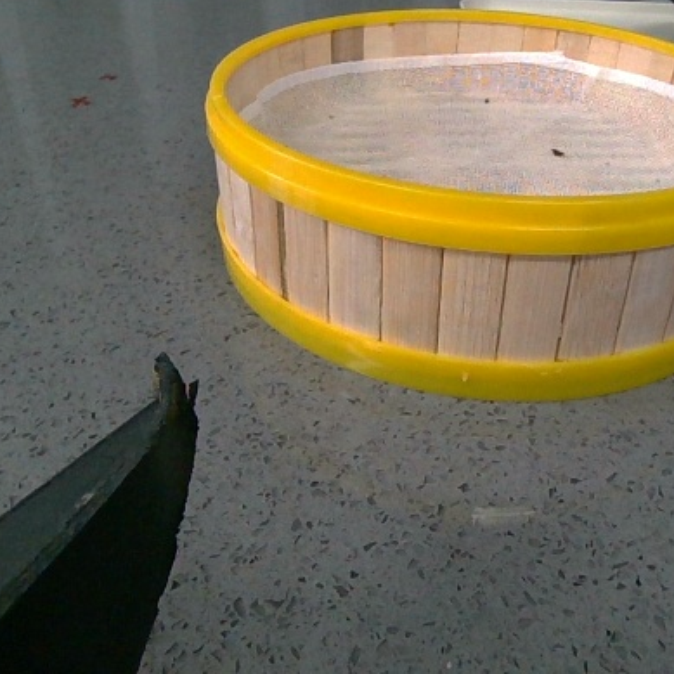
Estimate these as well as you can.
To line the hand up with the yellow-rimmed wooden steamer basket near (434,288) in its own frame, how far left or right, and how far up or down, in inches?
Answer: 0.1 in to the left and 1.3 in down
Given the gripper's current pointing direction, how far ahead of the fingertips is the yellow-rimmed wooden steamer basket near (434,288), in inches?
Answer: 3.4 in
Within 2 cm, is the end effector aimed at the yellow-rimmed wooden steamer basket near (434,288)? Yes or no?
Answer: No
